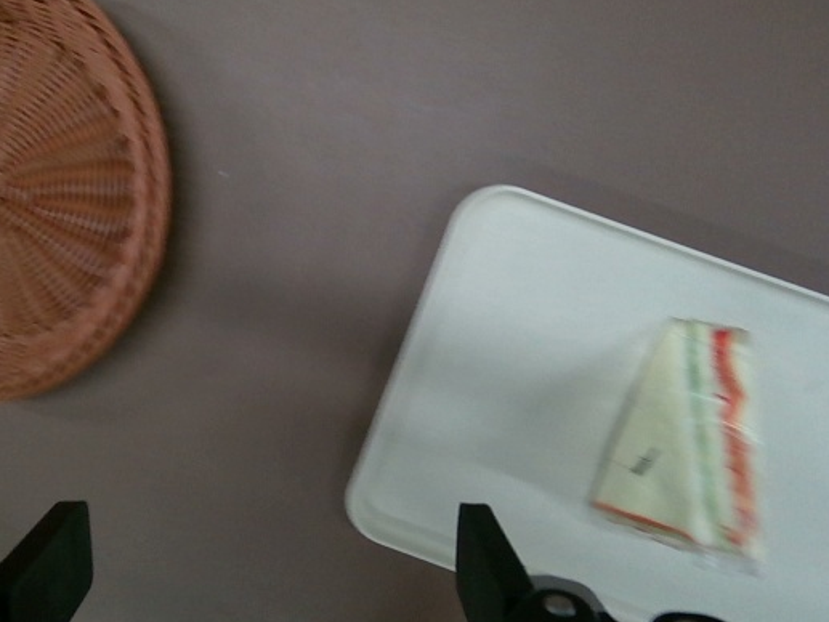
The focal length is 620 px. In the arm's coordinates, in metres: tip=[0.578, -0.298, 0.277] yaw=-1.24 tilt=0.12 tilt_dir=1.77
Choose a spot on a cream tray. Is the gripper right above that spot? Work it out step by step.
Cream tray: pixel (513, 319)
Spot straight below the gripper: (354, 328)
Offset right in the picture ≈ 0.106 m
Offset up in the picture ≈ 0.008 m
Picture right, in the arm's axes = (cos(yaw), sin(yaw)) = (cos(-1.24), sin(-1.24)) = (0.325, -0.946)
Picture up, in the arm's axes = (-sin(yaw), cos(yaw)) = (0.946, 0.325)
Move = offset right × picture right + offset up × picture up = 0.106 × (0.325, -0.946) + 0.008 × (0.946, 0.325) = (0.042, -0.098) m
Goal = tip + move = (0.578, -0.298) + (0.042, -0.098) = (0.620, -0.396) m
Distance to move = √(0.042² + (-0.098)²) = 0.107 m
Lined up (within 0.02 m)? 0.107 ≥ 0.02, so no
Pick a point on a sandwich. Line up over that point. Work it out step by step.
Sandwich: pixel (688, 435)
Spot straight below the gripper: (354, 328)
Offset right in the picture ≈ 0.225 m
Offset up in the picture ≈ -0.070 m
Picture right, in the arm's axes = (cos(yaw), sin(yaw)) = (cos(-1.24), sin(-1.24)) = (0.325, -0.946)
Picture up, in the arm's axes = (-sin(yaw), cos(yaw)) = (0.946, 0.325)
Move = offset right × picture right + offset up × picture up = 0.225 × (0.325, -0.946) + (-0.070) × (0.946, 0.325) = (0.007, -0.236) m
Goal = tip + move = (0.578, -0.298) + (0.007, -0.236) = (0.585, -0.534) m
Distance to move = √(0.007² + (-0.236)²) = 0.236 m
Lined up before the move (within 0.02 m)? 0.236 ≥ 0.02, so no
